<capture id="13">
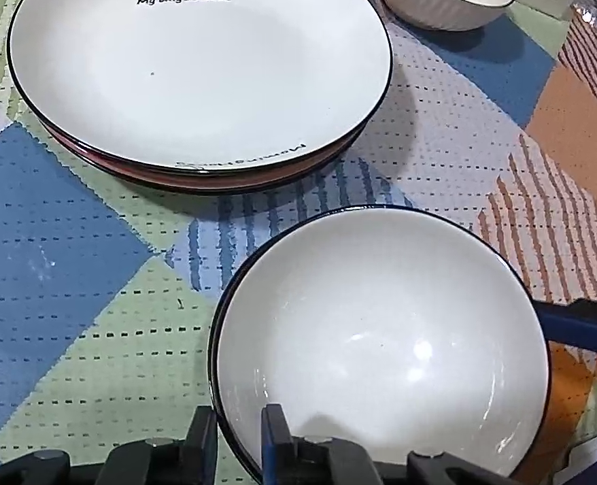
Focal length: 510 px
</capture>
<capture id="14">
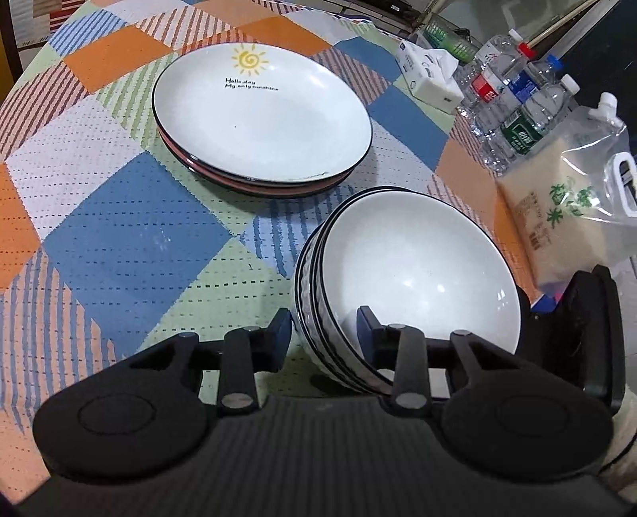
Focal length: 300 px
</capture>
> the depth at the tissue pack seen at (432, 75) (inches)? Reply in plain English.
About 16.3 inches from the camera.
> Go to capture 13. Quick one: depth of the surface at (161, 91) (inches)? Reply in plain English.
Its depth is about 10.0 inches.
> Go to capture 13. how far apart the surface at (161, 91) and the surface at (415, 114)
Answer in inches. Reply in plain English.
It comes to 6.4 inches.
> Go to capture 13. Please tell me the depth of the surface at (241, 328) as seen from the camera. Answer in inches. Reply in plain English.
Roughly 6.7 inches from the viewpoint.
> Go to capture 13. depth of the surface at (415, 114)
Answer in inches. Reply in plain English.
I'd estimate 12.7 inches.
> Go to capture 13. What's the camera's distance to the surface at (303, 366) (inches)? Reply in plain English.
7.0 inches.
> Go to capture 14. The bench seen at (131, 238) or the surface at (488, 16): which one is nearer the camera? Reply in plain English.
The nearer one is the bench seen at (131, 238).
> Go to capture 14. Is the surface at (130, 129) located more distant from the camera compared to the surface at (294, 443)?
Yes
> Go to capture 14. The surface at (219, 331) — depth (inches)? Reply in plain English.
Maybe 7.6 inches.
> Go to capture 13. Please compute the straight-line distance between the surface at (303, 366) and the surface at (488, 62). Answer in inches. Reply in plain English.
Somewhere around 12.1 inches.
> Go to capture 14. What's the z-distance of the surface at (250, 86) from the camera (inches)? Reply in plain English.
Close to 10.6 inches.
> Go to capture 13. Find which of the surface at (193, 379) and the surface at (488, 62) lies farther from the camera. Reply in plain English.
The surface at (488, 62) is the more distant one.
